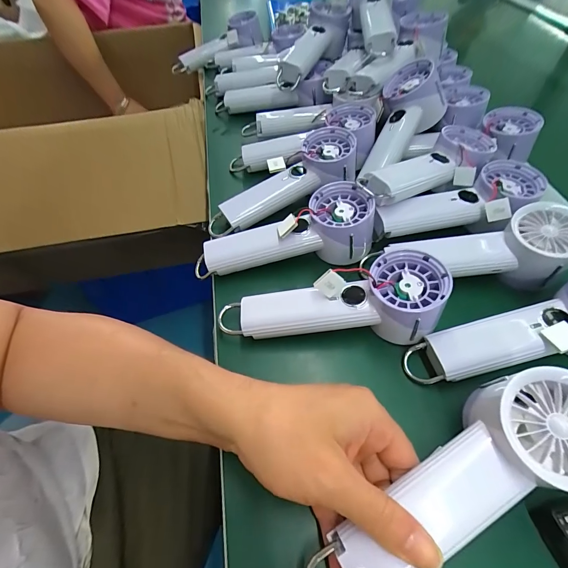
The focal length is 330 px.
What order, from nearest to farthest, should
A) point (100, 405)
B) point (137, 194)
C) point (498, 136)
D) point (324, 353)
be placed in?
point (100, 405) < point (324, 353) < point (498, 136) < point (137, 194)

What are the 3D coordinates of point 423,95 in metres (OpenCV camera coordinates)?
(0.166, -0.224, 0.386)

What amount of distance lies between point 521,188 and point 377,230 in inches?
6.28

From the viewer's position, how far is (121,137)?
23.86 inches

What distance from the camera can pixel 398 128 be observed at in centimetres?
40.3

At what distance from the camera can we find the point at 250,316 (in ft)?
0.935

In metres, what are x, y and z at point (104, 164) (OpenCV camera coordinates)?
(-0.355, -0.236, 0.644)

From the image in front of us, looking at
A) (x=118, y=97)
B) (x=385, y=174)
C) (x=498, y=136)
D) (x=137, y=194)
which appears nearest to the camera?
(x=385, y=174)

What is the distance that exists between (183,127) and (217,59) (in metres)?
0.168

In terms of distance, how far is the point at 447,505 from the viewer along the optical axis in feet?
0.583

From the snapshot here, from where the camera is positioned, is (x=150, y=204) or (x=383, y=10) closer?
(x=383, y=10)

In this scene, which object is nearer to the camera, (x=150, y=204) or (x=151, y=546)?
(x=151, y=546)

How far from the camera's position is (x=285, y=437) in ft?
0.583

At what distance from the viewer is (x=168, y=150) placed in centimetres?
57.4

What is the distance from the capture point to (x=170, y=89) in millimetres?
710

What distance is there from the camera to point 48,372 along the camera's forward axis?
0.269 metres

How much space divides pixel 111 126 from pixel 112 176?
3.69 inches

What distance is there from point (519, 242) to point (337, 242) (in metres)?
0.161

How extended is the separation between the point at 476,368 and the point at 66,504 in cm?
40.9

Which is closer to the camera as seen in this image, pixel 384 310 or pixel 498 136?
pixel 384 310

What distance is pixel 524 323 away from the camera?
0.263 m

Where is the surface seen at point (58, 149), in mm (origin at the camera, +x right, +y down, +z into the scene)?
(-441, -263, 637)

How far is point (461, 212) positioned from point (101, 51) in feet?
3.169
